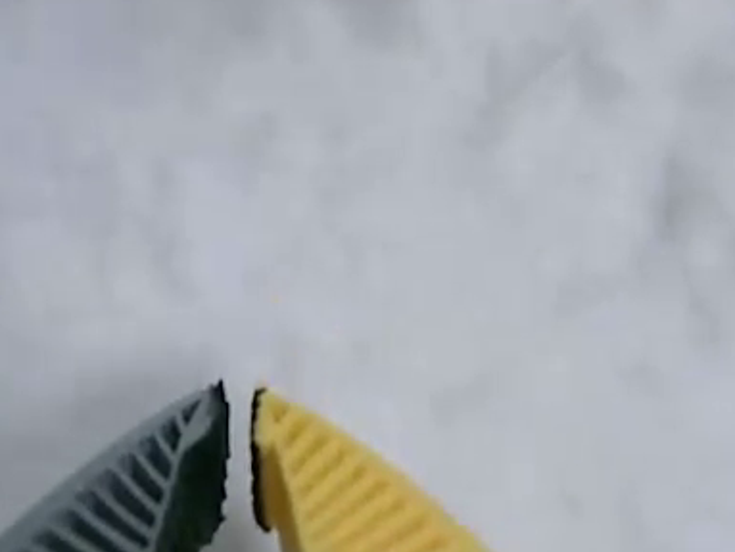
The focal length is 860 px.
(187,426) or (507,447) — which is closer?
(187,426)

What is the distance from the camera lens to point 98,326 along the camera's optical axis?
0.511ft

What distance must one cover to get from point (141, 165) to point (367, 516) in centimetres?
8.5

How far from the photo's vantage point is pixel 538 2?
0.507ft

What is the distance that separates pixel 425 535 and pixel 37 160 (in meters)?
0.107

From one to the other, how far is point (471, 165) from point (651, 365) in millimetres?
44

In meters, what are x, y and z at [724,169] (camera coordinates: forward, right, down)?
(0.146, 0.057, -0.017)

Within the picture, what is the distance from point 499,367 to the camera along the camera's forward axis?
0.145 meters

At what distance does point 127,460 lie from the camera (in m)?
0.112

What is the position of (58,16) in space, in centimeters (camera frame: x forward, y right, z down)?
(16.8, -6.1, -5.2)

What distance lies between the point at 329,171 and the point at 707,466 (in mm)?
78

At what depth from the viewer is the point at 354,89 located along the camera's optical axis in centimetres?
15.7

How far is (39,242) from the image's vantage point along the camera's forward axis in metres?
0.160

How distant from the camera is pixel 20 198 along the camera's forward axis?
0.162 metres

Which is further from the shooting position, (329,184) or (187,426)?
(329,184)

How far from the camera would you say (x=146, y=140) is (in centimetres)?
16.1

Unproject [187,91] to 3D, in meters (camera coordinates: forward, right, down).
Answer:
(0.161, -0.034, -0.035)

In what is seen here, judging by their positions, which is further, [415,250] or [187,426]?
[415,250]

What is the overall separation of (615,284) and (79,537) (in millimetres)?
92

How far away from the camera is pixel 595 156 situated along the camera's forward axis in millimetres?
149

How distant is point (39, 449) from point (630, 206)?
0.366 ft
